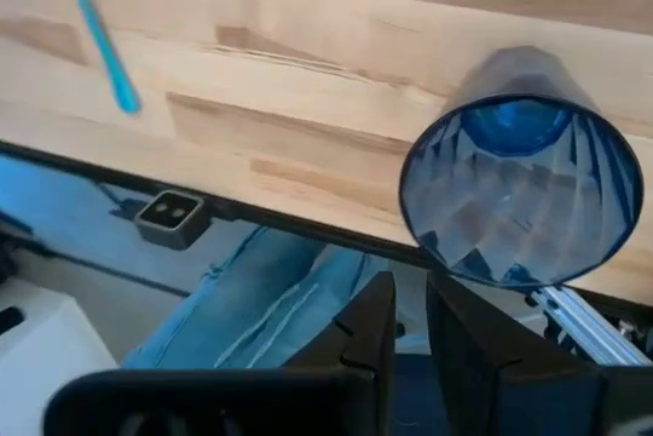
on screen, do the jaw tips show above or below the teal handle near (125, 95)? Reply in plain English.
In the photo, the jaw tips are below the teal handle near (125, 95).
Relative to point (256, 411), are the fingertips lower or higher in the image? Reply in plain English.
The fingertips are higher in the image.
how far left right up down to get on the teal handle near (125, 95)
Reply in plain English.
For the TCP to aim directly at the teal handle near (125, 95), the required in-plane correction is 22.0 centimetres to the left and 3.9 centimetres up.
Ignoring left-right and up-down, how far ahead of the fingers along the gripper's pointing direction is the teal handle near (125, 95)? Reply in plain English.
The approach-axis offset between the TCP and the teal handle near (125, 95) is 24.4 centimetres.
